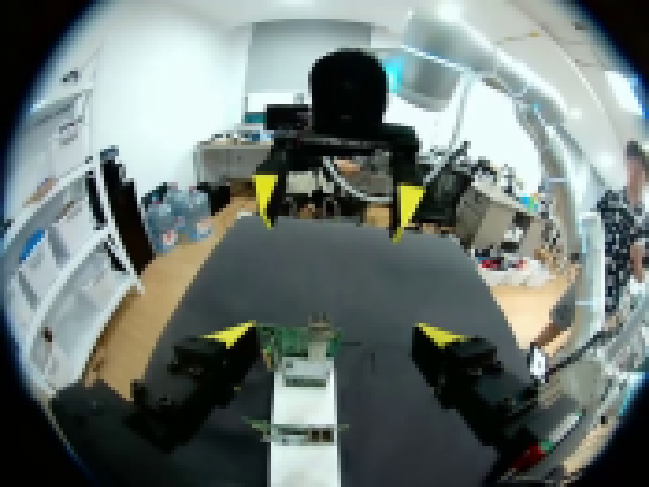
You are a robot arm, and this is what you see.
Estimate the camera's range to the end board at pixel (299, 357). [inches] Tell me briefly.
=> Approximately 6.9 in.
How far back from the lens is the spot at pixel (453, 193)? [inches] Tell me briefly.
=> Estimated at 63.8 in.
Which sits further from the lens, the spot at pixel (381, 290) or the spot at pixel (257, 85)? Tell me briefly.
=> The spot at pixel (257, 85) is deeper.
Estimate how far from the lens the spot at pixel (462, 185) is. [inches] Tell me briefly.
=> The camera is 60.3 in from the spot at pixel (462, 185).
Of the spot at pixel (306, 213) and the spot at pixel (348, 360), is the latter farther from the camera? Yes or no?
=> no
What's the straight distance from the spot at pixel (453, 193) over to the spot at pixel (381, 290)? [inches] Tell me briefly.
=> ~64.6 in
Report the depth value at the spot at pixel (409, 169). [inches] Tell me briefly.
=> I'd say 6.9 in.
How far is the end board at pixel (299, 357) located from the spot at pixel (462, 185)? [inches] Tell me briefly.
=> 73.7 in
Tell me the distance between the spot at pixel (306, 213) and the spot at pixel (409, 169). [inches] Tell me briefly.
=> Estimated: 73.2 in.
